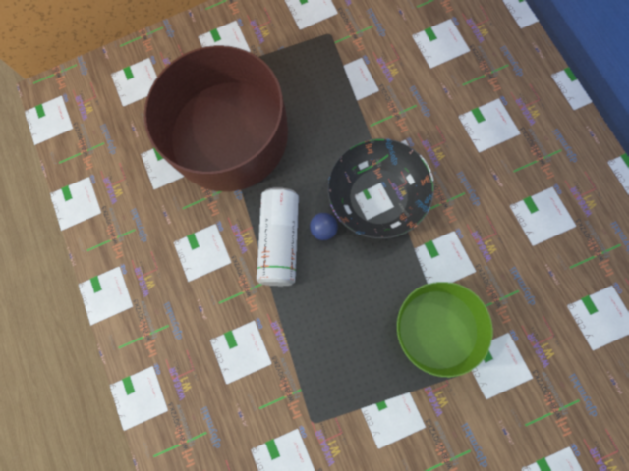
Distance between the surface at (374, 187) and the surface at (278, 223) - 158 millimetres
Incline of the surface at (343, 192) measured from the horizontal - 46°
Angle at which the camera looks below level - 76°
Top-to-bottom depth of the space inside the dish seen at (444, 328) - 46 millimetres
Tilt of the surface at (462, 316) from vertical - 90°
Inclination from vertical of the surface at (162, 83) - 1°
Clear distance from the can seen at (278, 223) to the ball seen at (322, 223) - 19 millimetres
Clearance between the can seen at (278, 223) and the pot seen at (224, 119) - 27 millimetres
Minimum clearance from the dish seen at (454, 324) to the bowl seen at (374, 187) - 75 millimetres
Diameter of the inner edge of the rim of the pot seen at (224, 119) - 191 millimetres
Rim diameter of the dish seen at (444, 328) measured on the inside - 119 millimetres
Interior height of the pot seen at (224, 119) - 89 millimetres
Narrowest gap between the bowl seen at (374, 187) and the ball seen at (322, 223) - 9 millimetres
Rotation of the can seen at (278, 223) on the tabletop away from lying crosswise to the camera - 88°
